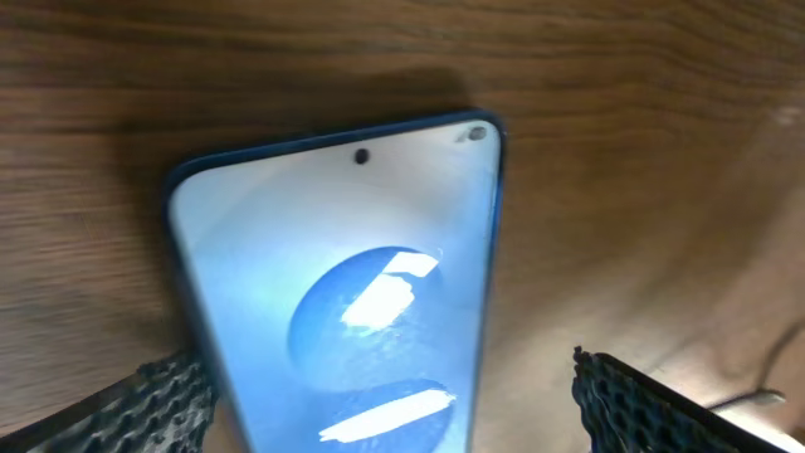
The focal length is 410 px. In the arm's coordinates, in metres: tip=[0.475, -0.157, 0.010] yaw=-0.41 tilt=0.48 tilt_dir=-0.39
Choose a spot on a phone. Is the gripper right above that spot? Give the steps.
Phone: pixel (333, 227)
Going straight down, the gripper lands at: (377, 339)
Error right in the picture ≈ -0.010 m
Error up in the picture ≈ 0.035 m
Picture right, in the arm's axes = (cos(yaw), sin(yaw)) = (cos(-0.41), sin(-0.41)) = (0.917, -0.399)
Picture up, in the arm's axes = (-sin(yaw), cos(yaw)) = (0.399, 0.917)
Move = error right × picture right + error up × picture up = -0.010 × (0.917, -0.399) + 0.035 × (0.399, 0.917) = (0.005, 0.036) m
Goal = tip + move = (0.475, -0.157) + (0.005, 0.036) = (0.480, -0.121) m
Distance to move = √(0.005² + 0.036²) = 0.036 m
Lined up (within 0.02 m)? 0.036 ≥ 0.02, so no
